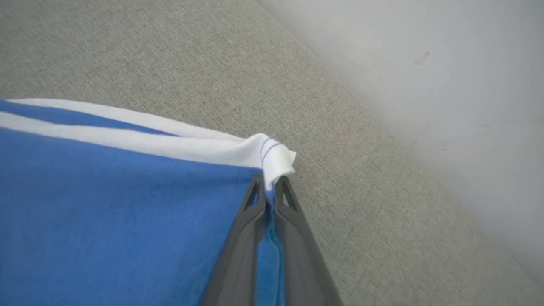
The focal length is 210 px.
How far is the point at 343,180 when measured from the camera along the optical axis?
0.164 m

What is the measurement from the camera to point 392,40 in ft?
0.742

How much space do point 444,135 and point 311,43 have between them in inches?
8.57

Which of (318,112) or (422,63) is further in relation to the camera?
(422,63)

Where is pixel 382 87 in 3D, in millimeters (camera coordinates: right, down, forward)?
(149, -87, 277)

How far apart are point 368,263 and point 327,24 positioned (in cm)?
26.9

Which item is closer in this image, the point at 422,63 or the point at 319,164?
the point at 319,164

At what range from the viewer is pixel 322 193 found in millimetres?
155

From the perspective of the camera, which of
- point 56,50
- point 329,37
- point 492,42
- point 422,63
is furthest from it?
point 329,37

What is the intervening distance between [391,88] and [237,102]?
0.705 feet

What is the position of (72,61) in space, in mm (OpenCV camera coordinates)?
(-135, -62, 137)

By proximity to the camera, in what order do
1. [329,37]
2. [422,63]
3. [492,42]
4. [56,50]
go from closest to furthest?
[56,50] → [492,42] → [422,63] → [329,37]

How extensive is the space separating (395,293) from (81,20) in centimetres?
30.5

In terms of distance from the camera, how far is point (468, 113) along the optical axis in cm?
22.6

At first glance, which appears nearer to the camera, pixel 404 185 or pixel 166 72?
pixel 166 72

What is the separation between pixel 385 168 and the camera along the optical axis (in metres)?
0.181

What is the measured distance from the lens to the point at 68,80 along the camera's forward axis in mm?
132

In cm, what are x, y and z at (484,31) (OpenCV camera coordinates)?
(18.4, -10.5, 16.8)

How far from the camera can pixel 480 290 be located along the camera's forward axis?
16.7 centimetres

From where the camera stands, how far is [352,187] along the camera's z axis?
0.539ft

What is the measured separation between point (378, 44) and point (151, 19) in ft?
0.768

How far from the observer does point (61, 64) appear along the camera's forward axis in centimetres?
13.4

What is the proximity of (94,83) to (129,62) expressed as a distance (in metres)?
0.027
